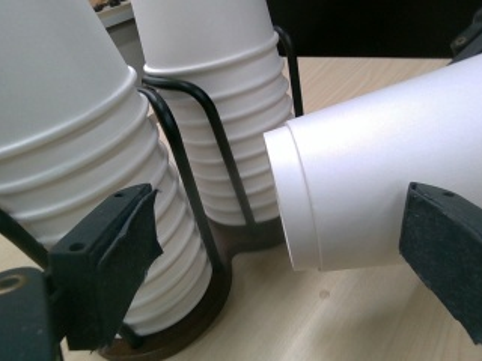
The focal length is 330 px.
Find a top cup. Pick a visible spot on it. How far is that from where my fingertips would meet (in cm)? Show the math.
Where the fingertips would meet: pixel (273, 202), depth ≈ 11.4 cm
Top cup: pixel (199, 33), depth ≈ 17.2 cm
Forward = object depth − fingertip depth = 17.2 − 11.4 = 5.8 cm
Right of the fingertips ≈ -3.4 cm
Down from the fingertips ≈ -8.5 cm
Distance = √(forward² + right² + down²) = √(5.8² + (-3.4)² + (-8.5)²) = 10.8 cm
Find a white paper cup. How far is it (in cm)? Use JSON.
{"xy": [460, 131], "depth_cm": 10.5}
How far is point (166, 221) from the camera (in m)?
0.17
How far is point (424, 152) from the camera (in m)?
0.11
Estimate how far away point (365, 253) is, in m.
0.12
